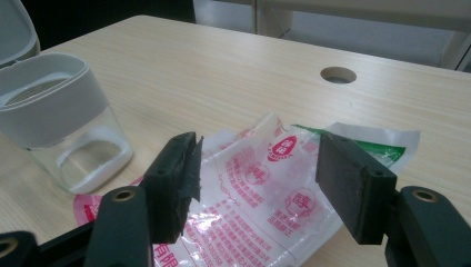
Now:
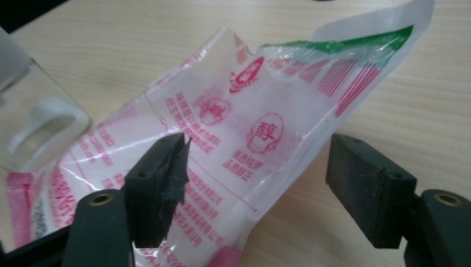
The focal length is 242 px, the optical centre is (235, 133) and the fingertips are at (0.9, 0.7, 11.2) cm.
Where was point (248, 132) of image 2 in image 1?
[286, 197]
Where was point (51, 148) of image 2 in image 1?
[99, 174]
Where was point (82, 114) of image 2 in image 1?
[128, 146]
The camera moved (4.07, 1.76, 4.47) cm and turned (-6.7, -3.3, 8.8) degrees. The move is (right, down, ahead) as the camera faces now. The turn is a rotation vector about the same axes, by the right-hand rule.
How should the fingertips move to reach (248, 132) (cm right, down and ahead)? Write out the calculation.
Same point in image 1: (286, 197)
Lens distortion: small
With the camera's turn undone = (286, 197) rotated by (6.7, 3.3, -8.8) degrees = (306, 159)
Disparity in x = 306 - 248 = 58 px
Pixels from centre = 306 - 235 = 71 px
Depth = (focal length * move right - pixels from centre * move ahead) / disparity = (242 * 4.07 - 71 * 4.47) / 58 = (984.94 - 317.37) / 58 = 667.57 / 58 = 11.5 cm
Right of the camera = (x - centre x) * depth / focal length = (248 - 235) * 11.5 / 242 = 0.6 cm
Down from the camera = (y - centre y) * depth / focal length = (132 - 133) * 11.5 / 242 = 0.0 cm
Offset = (right, down, depth) - fingertips = (0.6, 0.0, 11.5) - (0.9, 0.7, 11.2) = (-0.3, -0.7, 0.3) cm
Would closing now pinch that exact spot? yes
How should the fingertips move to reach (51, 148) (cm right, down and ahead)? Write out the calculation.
Same point in image 1: (99, 174)
Lens distortion: small
With the camera's turn undone = (99, 174) rotated by (6.7, 3.3, -8.8) degrees = (124, 163)
Disparity in x = 124 - 51 = 73 px
Pixels from centre = 124 - 235 = -111 px
Depth = (focal length * move right - pixels from centre * move ahead) / disparity = (242 * 4.07 - (-111) * 4.47) / 73 = (984.94 - (-496.17)) / 73 = 1481.11 / 73 = 20.3 cm
Right of the camera = (x - centre x) * depth / focal length = (51 - 235) * 20.3 / 242 = -15.4 cm
Down from the camera = (y - centre y) * depth / focal length = (148 - 133) * 20.3 / 242 = 1.3 cm
Offset = (right, down, depth) - fingertips = (-15.4, 1.3, 20.3) - (0.9, 0.7, 11.2) = (-16.3, 0.6, 9.1) cm
Would closing now pinch that exact spot? no
